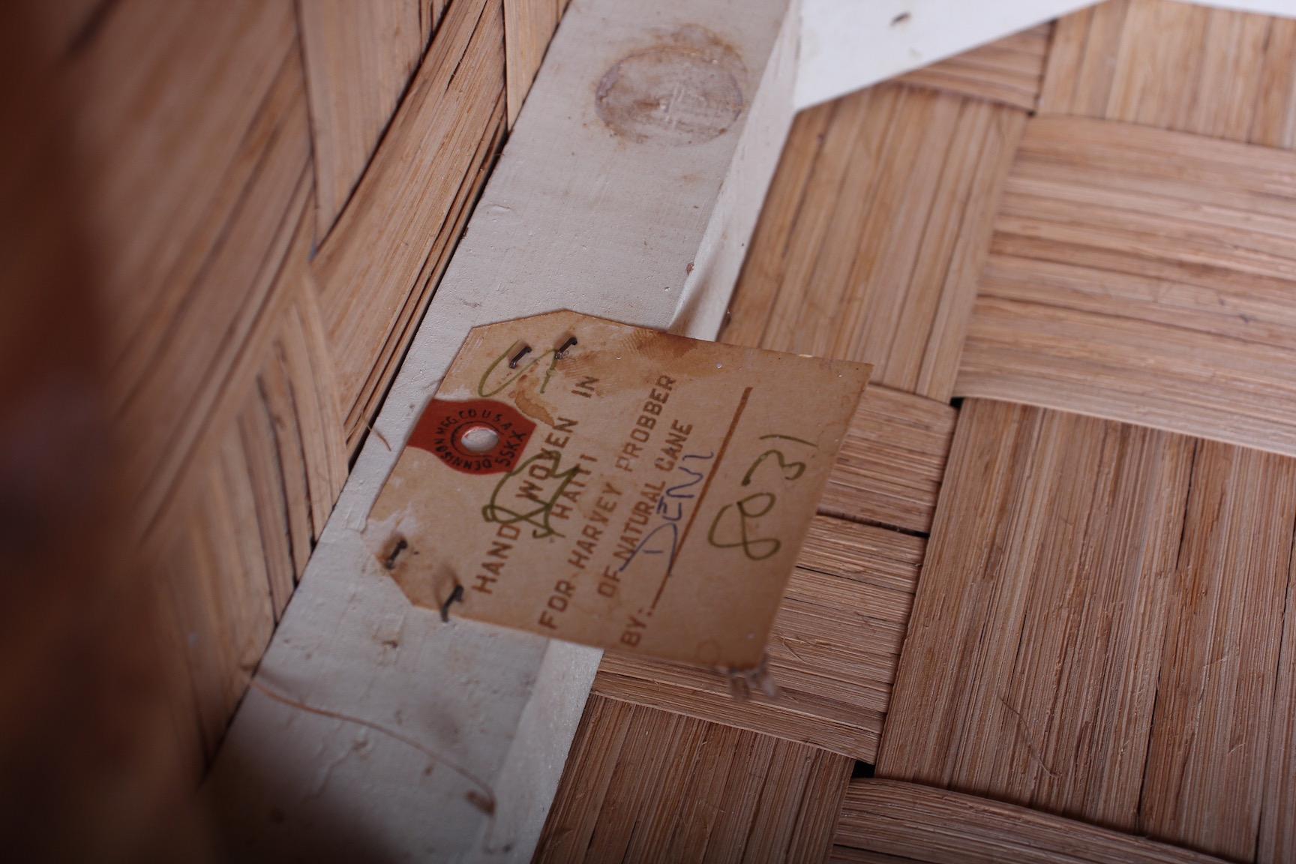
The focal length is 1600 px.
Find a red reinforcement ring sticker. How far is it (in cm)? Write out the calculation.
Position in the image: (473, 434)
Opposite edges: (414, 430), (529, 439)
Size in pixels = √((529 - 414)² + (439 - 430)²) = 115 px
True size ≈ 2.0 cm
Distance = focal length × true size / size in pixels = 1600 × 2.0 / 115 = 27.8 cm
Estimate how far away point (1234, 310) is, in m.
0.329
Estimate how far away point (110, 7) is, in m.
0.208
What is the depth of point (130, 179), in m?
0.213
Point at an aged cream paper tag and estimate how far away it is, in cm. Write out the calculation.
Position in the image: (614, 487)
Opposite edges: (373, 511), (829, 468)
Size in pixels = √((829 - 373)² + (511 - 468)²) = 458 px
True size ≈ 7.7 cm
Distance = focal length × true size / size in pixels = 1600 × 7.7 / 458 = 26.9 cm
